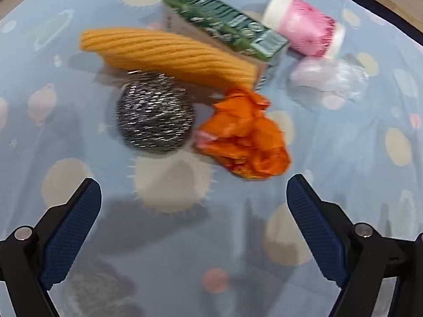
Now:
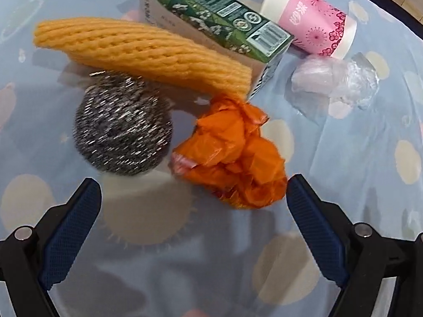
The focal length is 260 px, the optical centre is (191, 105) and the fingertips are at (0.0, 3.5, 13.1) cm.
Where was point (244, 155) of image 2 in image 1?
[253, 130]
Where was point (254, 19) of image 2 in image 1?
[257, 28]
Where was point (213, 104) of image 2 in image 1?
[226, 95]
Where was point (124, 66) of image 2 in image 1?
[158, 65]
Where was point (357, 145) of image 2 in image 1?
[350, 132]
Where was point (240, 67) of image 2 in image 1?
[247, 65]
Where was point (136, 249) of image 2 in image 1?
[164, 216]
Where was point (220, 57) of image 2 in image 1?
[231, 57]
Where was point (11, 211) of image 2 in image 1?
[52, 190]
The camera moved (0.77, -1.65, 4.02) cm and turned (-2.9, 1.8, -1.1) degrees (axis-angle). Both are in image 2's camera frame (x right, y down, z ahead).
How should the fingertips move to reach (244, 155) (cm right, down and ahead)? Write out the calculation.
In image 1: (253, 130)
Lens distortion: small
With the camera's turn undone = (253, 130) rotated by (2.9, -1.8, 1.1) degrees = (244, 118)
Shift in y = 118 - 155 = -37 px
Pixels from centre = 118 - 105 = 13 px
Depth = (focal length * move down - pixels from centre * move ahead) / shift = (260 * (-1.65) - 13 * 4.02) / (-37) = (-429 - 52.26) / (-37) = -481.26 / (-37) = 13.0 cm
Right of the camera = (x - centre x) * depth / focal length = (244 - 191) * 13.0 / 260 = 2.6 cm
Down from the camera = (y - centre y) * depth / focal length = (155 - 105) * 13.0 / 260 = 2.5 cm
From the fingertips = (right, down, depth) - fingertips = (2.6, 2.5, 13.0) - (0.0, 3.5, 13.1) = (2.6, -1.0, -0.1) cm
Between the fingers? maybe
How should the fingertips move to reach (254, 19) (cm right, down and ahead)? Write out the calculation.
In image 1: (257, 28)
Lens distortion: small
With the camera's turn undone = (257, 28) rotated by (2.9, -1.8, 1.1) degrees = (251, 15)
Shift in y = 15 - 19 = -4 px, too small to triangulate
Estimated depth ~ 17.0 cm
Right of the camera ~ 4.3 cm
Down from the camera ~ -6.0 cm
From the fingertips = (right, down, depth) - fingertips = (4.3, -6.0, 17.0) - (0.0, 3.5, 13.1) = (4.3, -9.5, 3.9) cm
Between the fingers? no
